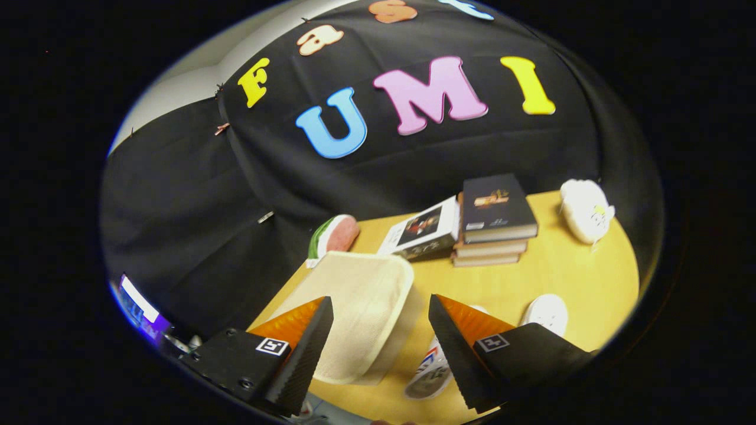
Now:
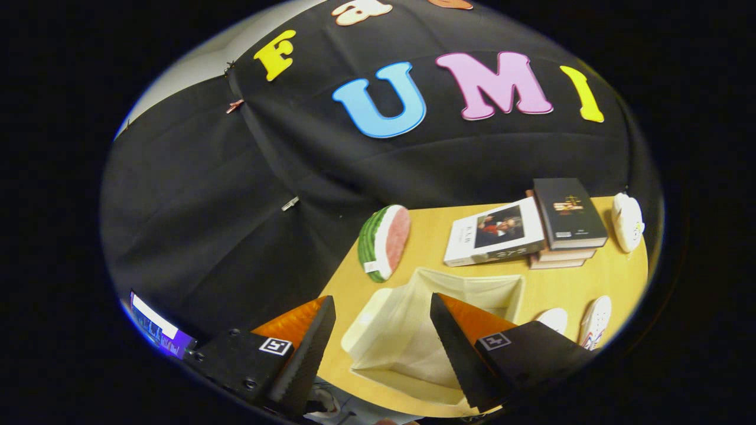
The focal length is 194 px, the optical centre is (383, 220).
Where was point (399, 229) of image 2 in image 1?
[341, 234]
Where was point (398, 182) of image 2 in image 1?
[352, 196]
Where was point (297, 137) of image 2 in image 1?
[270, 158]
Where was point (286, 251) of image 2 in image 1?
[260, 258]
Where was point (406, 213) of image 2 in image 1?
[351, 222]
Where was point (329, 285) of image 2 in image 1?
[288, 284]
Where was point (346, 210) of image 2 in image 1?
[311, 223]
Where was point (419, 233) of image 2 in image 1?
[364, 239]
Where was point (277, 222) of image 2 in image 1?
[253, 232]
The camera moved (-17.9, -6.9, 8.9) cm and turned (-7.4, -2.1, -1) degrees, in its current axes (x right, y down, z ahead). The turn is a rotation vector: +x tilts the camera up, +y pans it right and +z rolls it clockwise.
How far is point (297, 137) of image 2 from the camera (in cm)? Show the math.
Match in image 1: (270, 158)
Lens distortion: too large to triangulate
Depth by eye ~ 73.6 cm
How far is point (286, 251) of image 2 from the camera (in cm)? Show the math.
Match in image 1: (260, 258)
Lens distortion: too large to triangulate
Depth by eye ~ 89.0 cm
